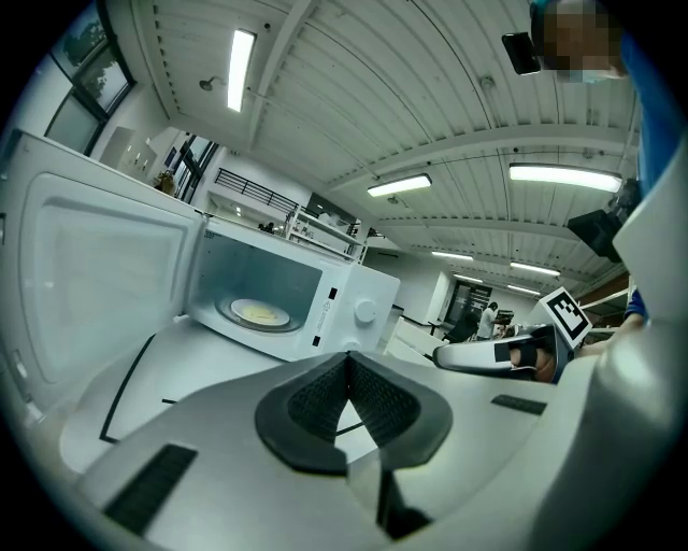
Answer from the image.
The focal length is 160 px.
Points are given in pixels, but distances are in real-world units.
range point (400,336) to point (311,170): 3.65 metres
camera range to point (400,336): 1.06 metres
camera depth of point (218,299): 0.37 metres
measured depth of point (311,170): 3.22 metres
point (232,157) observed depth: 3.60 metres
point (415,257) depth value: 5.05 metres
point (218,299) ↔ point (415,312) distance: 5.09 metres
